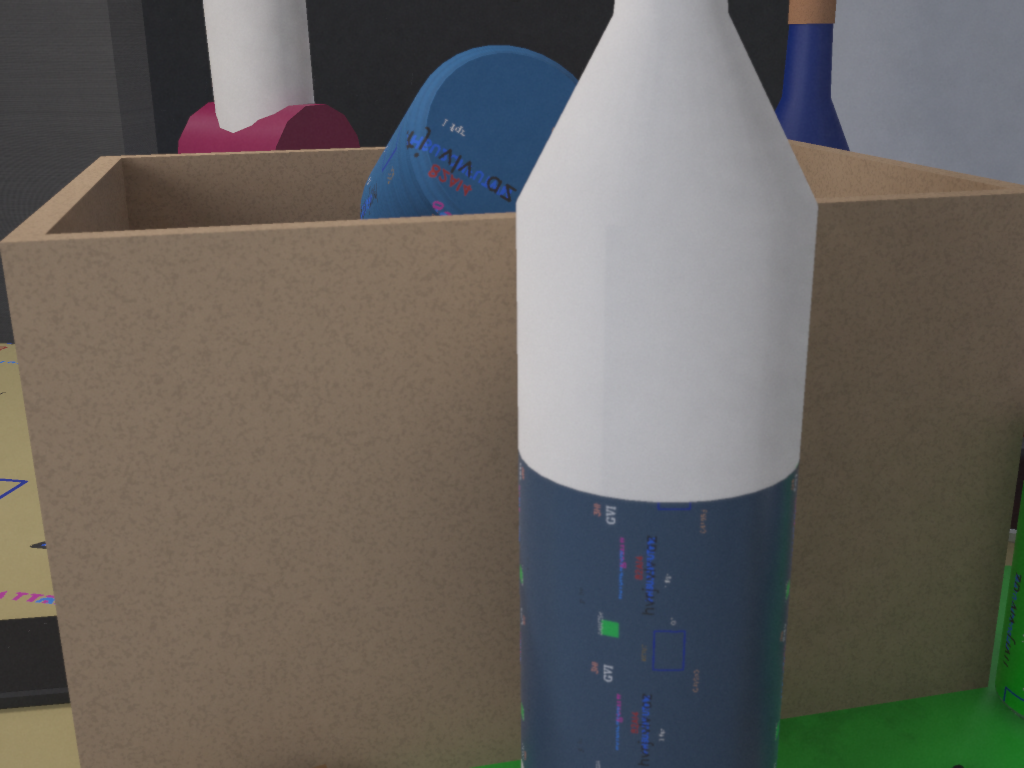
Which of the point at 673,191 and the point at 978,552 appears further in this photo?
the point at 978,552

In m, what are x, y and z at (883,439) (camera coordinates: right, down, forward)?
(0.148, 0.022, 0.439)

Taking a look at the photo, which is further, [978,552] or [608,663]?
[978,552]

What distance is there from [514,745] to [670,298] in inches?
9.08

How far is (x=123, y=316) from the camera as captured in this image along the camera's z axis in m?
0.358

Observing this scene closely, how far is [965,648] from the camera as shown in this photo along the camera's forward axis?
48.1cm

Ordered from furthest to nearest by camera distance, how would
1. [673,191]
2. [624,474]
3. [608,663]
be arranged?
1. [608,663]
2. [624,474]
3. [673,191]

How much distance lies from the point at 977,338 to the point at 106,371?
0.326 m

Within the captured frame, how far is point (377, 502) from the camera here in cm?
39.8

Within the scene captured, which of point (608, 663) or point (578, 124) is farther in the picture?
point (608, 663)

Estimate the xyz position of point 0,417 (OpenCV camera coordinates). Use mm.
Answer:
(-397, 26, 854)

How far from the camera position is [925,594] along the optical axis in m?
0.467

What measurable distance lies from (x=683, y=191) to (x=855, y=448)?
193mm

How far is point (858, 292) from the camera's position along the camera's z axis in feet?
1.367

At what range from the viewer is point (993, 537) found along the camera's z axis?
0.466m

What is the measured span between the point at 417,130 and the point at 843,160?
235mm

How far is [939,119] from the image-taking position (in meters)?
2.158

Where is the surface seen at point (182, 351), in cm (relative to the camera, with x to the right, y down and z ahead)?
(-11.0, -1.1, 36.6)

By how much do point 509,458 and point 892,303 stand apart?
15.9 centimetres

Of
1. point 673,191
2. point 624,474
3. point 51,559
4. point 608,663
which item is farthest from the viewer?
point 51,559

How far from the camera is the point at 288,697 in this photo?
1.355 feet

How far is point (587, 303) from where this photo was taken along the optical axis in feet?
0.979

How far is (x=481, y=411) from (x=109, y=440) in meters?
0.127
